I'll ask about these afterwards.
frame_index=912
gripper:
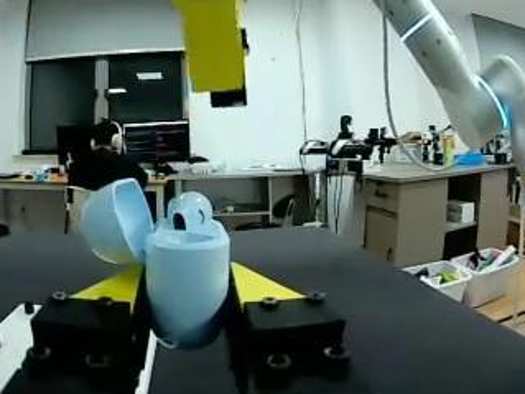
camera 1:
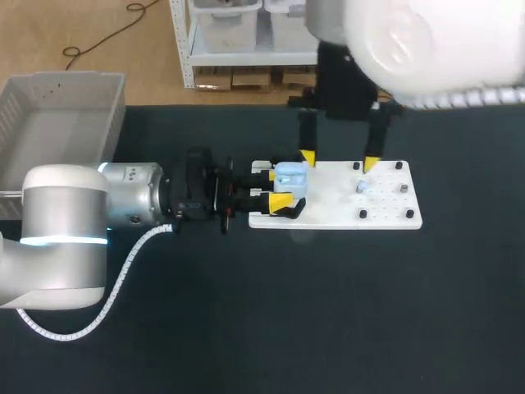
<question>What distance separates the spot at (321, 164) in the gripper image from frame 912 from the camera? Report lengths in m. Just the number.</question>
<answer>2.58</answer>
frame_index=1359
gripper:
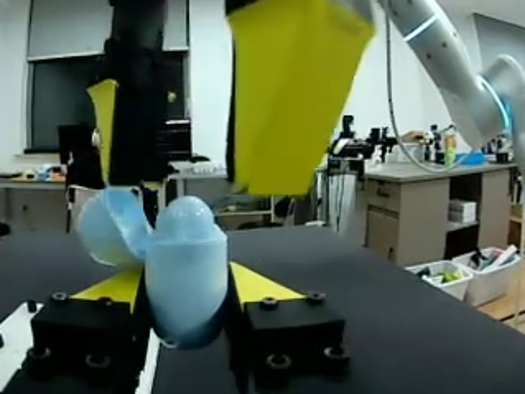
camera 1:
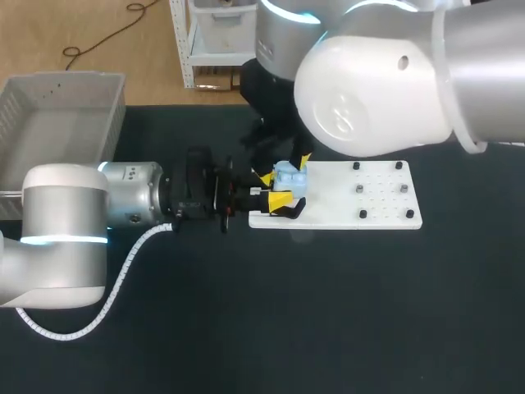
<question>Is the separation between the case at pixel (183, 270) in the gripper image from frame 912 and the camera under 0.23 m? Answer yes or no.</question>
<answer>Yes.</answer>
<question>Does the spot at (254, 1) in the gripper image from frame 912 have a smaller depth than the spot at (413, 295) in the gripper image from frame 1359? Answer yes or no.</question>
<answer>No.</answer>
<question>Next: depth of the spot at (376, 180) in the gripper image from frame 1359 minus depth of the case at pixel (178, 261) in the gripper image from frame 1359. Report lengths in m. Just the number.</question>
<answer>1.86</answer>
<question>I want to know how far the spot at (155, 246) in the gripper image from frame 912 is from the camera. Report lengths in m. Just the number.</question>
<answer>0.10</answer>
